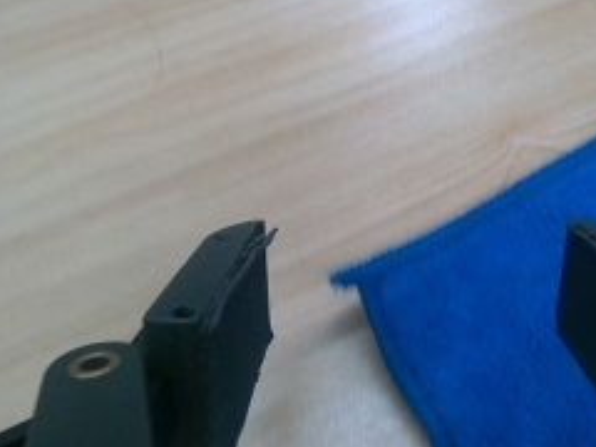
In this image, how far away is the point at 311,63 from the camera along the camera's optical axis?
19.1 centimetres

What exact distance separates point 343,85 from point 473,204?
0.062 metres

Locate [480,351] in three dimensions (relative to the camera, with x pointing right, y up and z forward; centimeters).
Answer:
(4.7, -3.3, 13.3)

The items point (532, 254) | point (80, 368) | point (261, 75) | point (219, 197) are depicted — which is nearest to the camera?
point (80, 368)

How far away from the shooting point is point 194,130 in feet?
0.587

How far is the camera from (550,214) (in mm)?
150

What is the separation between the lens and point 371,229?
0.507 ft

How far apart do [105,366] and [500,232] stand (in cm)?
11.4

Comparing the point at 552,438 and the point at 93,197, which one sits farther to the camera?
the point at 93,197

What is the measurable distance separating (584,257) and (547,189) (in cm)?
7.3

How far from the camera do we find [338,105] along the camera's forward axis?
0.180 m

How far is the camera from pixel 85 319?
5.79 inches

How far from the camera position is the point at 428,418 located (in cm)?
12.6

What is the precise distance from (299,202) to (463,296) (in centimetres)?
5.5

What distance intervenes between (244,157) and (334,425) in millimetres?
85

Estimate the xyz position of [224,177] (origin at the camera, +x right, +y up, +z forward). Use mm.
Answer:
(-22, 14, 168)

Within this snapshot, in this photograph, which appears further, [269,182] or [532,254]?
[269,182]

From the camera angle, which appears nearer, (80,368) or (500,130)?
(80,368)

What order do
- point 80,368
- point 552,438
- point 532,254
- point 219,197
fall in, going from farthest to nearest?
point 219,197 > point 532,254 > point 552,438 > point 80,368

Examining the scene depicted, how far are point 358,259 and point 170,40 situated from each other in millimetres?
112

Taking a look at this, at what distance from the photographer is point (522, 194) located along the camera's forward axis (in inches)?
6.07

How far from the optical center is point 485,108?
0.575 ft

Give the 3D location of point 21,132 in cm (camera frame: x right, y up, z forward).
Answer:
(-8.8, 2.9, 18.3)
